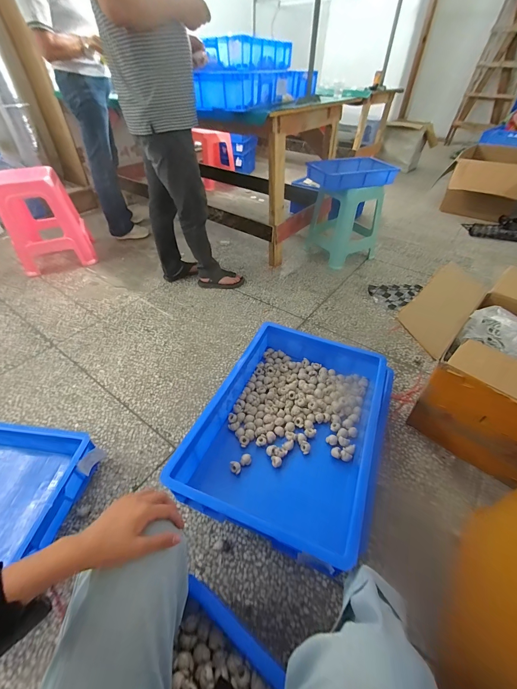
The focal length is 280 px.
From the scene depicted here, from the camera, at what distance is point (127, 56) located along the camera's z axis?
36.64 inches

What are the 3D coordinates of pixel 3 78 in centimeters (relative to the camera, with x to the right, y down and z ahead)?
(-149.0, -155.1, 165.4)

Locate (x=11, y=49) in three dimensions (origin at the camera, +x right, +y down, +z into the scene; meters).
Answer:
(-1.481, -1.774, 1.701)

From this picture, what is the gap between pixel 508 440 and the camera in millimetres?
725

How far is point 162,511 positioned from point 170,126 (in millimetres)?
1282

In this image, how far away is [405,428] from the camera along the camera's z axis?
92.2 centimetres

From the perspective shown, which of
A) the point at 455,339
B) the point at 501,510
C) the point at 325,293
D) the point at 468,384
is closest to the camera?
the point at 501,510

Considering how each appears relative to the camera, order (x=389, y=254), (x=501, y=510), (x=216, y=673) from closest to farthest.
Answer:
(x=216, y=673), (x=501, y=510), (x=389, y=254)

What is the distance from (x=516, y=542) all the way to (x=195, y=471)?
2.059 ft

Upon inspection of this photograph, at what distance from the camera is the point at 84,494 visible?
0.818 meters

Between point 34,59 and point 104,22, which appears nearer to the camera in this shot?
point 104,22

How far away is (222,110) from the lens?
115.6 centimetres

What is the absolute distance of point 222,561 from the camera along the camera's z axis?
689 mm

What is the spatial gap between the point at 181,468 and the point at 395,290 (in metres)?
1.266

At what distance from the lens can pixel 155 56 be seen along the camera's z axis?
0.931 m

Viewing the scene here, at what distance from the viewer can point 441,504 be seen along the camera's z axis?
2.475 ft

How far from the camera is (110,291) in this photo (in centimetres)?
148.4

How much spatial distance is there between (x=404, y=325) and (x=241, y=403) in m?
0.521

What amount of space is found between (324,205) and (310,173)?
1.005 feet

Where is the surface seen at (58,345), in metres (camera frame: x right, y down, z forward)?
(-0.853, 0.004, 1.208)

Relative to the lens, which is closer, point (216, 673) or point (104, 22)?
point (216, 673)

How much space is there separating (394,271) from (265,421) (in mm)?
1213

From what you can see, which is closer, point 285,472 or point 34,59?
point 285,472
